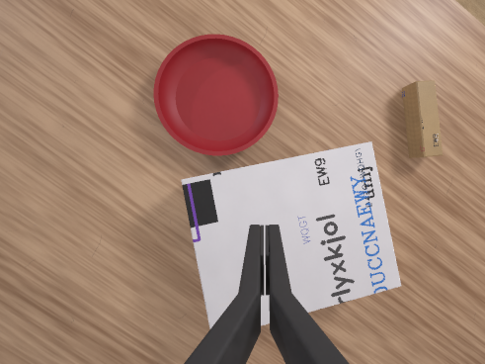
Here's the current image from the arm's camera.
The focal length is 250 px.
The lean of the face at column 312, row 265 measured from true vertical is 90°.
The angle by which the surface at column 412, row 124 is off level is 90°.
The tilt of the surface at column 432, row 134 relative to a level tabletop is 0°.
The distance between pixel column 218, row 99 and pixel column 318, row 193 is 103 millimeters.
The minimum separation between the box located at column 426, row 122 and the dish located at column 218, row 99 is 112 millimeters.
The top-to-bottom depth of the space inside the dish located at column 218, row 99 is 12 millimeters.
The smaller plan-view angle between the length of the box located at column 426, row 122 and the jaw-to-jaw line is 86°.
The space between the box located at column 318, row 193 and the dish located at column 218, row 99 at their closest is 11 millimeters.
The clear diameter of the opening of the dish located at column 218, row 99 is 83 millimeters.
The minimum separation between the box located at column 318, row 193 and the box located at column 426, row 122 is 52 millimeters.
